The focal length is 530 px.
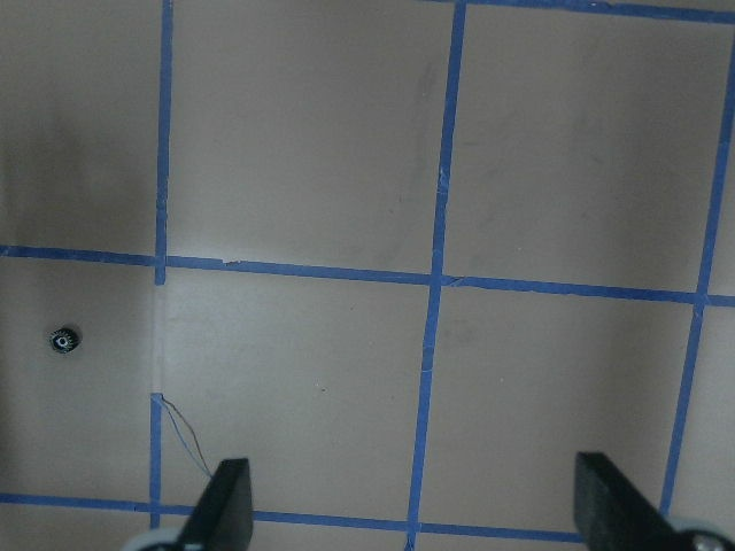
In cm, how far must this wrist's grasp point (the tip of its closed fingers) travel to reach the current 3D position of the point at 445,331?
32.8

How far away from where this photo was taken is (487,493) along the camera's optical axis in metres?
0.506

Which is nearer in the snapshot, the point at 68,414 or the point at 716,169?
the point at 716,169

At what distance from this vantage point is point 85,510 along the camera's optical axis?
20.10 inches

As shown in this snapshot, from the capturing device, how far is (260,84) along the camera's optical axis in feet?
1.487

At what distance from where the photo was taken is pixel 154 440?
0.500m

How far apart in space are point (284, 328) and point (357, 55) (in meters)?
0.245

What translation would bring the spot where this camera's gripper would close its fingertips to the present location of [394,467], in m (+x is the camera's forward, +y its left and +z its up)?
(0.343, -0.011, -0.123)

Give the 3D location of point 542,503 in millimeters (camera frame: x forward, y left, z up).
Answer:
(507, -164, -217)

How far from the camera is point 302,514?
1.675ft

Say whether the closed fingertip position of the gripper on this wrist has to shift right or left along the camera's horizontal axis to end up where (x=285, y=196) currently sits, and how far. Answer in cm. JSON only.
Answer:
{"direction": "left", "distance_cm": 8.6}

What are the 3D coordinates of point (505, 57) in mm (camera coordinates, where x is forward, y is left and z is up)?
(449, -114, 183)

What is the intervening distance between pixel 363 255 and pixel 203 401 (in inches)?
7.90

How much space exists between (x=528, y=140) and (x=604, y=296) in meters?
0.155

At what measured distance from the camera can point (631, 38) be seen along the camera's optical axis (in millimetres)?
446

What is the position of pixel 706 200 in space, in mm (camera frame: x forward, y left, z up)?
(465, -294, 66)

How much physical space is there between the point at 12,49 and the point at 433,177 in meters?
0.376

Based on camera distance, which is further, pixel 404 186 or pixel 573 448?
pixel 573 448

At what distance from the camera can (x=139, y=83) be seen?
0.454 metres

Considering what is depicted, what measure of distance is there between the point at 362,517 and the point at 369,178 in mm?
319

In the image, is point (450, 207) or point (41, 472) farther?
point (41, 472)

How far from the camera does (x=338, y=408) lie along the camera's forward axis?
495 mm

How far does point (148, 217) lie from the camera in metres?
0.470

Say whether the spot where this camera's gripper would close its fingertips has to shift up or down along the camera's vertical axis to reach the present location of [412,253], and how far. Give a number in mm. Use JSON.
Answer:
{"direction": "up", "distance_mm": 78}

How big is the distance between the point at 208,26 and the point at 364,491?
438 millimetres
